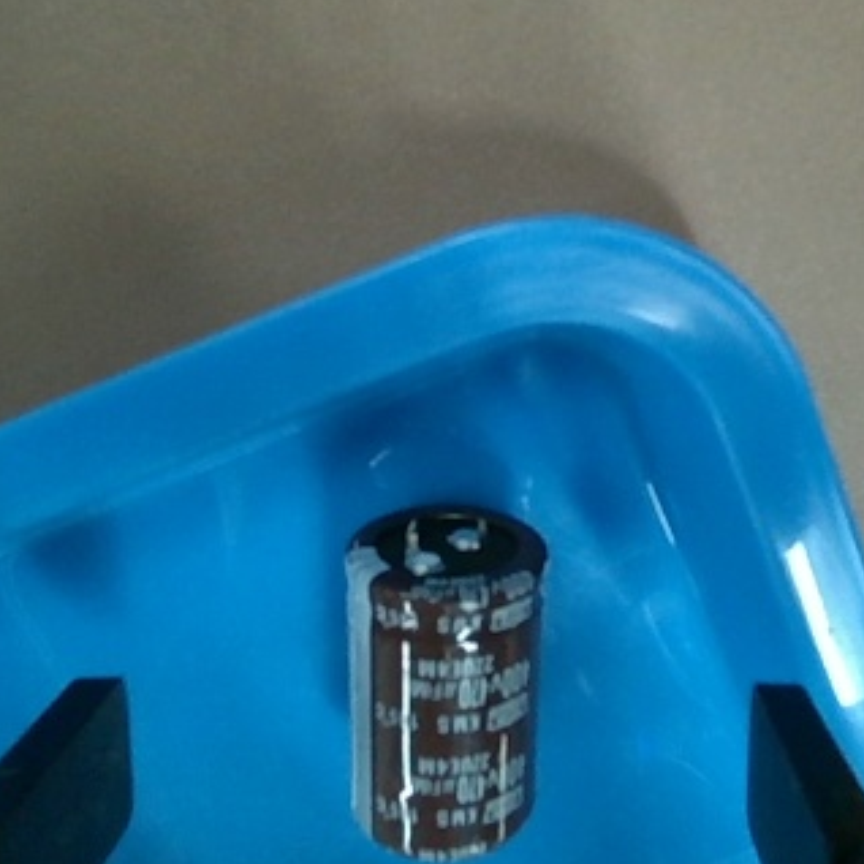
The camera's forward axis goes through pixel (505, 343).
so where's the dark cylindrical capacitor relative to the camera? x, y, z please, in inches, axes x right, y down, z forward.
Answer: (-0.4, 1.3, 5.9)
